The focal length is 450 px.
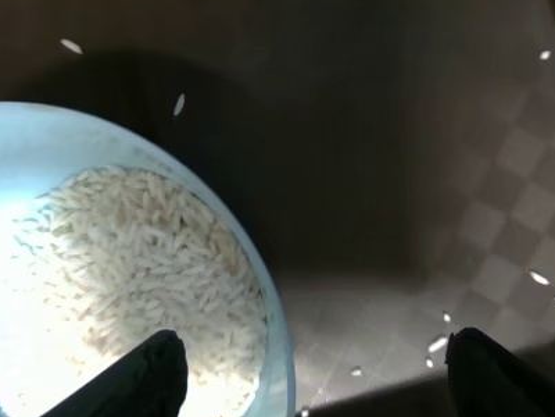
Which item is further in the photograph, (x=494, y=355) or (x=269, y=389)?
(x=269, y=389)

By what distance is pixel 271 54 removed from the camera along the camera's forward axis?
135 mm

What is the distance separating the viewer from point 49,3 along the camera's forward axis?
0.14 m

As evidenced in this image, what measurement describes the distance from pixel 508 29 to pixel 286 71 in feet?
0.22

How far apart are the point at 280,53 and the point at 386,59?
0.03 metres

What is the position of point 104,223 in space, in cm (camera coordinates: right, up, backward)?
(-4.8, -0.4, -13.0)

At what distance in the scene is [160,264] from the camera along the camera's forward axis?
0.419 feet

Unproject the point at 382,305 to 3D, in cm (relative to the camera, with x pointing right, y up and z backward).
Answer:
(3.2, -3.0, -13.7)

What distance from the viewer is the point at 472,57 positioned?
0.422 feet

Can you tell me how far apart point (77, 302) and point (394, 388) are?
0.321 ft

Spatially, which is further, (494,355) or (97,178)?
(97,178)

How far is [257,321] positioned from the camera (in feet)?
0.41

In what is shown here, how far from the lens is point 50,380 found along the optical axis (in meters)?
0.14

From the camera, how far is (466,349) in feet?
0.28

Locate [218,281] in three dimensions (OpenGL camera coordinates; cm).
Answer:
(-1.6, -2.0, -12.5)

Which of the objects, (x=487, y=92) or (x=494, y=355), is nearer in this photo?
(x=494, y=355)

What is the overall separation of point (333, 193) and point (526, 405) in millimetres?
82

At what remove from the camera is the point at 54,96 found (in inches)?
5.59

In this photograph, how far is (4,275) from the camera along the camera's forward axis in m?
0.14

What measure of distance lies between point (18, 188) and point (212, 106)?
57 millimetres
